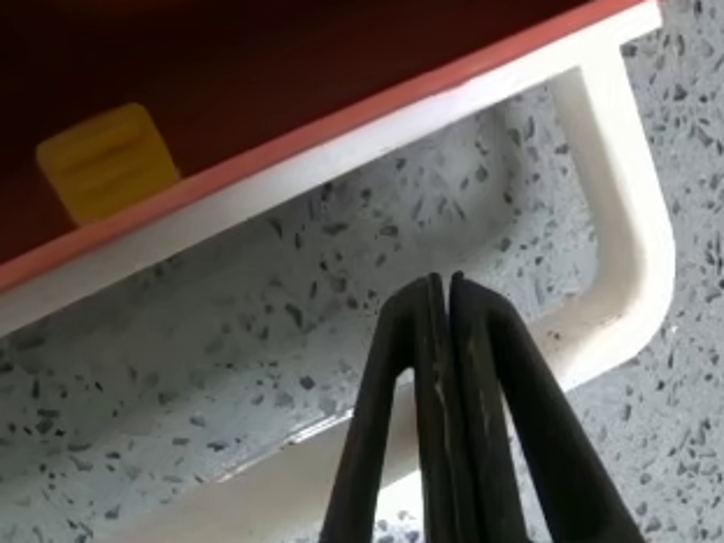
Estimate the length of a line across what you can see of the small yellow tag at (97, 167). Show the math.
Physical size ≈ 1.8 cm
Opposite edges: (54, 189), (159, 137)
Apparent size = sqrt((159 - 54)^2 + (189 - 137)^2) = 117 px
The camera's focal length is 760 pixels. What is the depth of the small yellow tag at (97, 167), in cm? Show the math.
Distance from the camera = focal length * physical size / apparent size = 760 * 1.8 / 117 = 11.7 cm
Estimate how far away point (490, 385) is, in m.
0.09
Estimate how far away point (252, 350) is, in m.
0.15
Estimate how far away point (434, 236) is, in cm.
15.4
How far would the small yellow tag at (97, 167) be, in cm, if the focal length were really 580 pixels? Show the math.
Distance from the camera = focal length * physical size / apparent size = 580 * 1.8 / 117 = 8.9 cm
